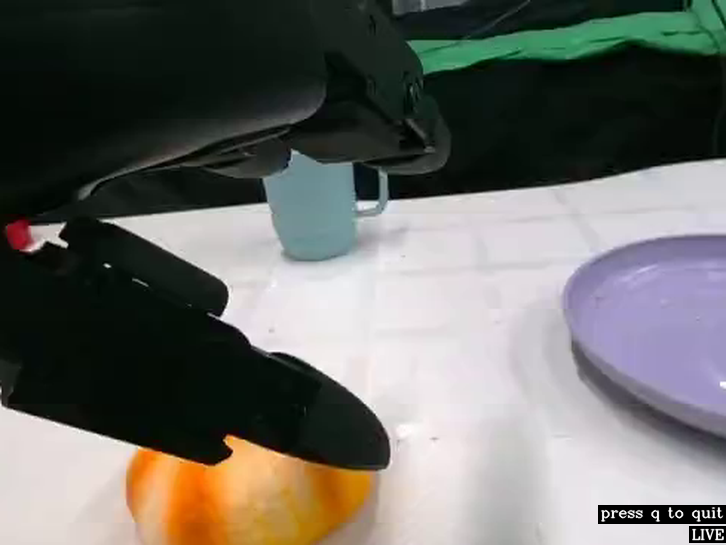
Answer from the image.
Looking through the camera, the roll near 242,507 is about 219 mm away.
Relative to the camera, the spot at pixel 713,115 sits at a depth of 810 mm.
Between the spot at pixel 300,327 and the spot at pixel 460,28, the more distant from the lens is the spot at pixel 460,28.
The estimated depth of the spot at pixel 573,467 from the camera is 264 mm.
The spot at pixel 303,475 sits 231 mm from the camera.
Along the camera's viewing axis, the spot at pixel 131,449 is 301 mm out.
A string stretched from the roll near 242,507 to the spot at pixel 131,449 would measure 112 mm.
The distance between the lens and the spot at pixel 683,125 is 822 mm.
